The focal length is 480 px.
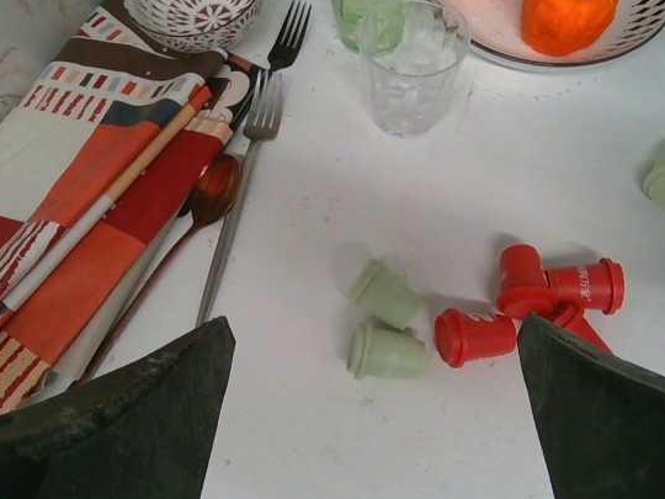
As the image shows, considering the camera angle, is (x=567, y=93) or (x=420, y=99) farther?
(x=567, y=93)

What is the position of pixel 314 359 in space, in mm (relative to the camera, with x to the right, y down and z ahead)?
(-11, 71, 310)

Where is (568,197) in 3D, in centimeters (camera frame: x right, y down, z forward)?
(17.2, -3.8, 34.6)

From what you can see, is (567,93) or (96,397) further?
(567,93)

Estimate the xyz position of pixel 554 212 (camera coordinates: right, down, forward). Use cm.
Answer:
(16.0, -2.7, 34.2)

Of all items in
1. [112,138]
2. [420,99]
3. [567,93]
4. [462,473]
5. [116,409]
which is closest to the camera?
[116,409]

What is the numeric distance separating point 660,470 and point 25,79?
1.598 feet

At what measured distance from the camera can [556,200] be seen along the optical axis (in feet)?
1.133

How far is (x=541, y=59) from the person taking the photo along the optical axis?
0.382m

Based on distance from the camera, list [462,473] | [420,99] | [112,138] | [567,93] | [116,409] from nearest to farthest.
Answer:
1. [116,409]
2. [462,473]
3. [420,99]
4. [112,138]
5. [567,93]

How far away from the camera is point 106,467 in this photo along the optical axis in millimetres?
76

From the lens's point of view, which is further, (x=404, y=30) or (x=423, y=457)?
(x=404, y=30)

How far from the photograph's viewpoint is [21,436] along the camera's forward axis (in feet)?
0.201

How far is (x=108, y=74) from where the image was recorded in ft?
1.284

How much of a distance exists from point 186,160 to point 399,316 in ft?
0.605

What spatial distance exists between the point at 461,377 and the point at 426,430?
0.040 m

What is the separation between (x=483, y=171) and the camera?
1.174ft

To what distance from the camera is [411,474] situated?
280 millimetres

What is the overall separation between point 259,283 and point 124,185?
0.378 feet

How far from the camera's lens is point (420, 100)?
0.326m

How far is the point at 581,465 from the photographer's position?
0.098 metres

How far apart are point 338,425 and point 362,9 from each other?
294mm

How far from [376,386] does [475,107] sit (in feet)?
0.756
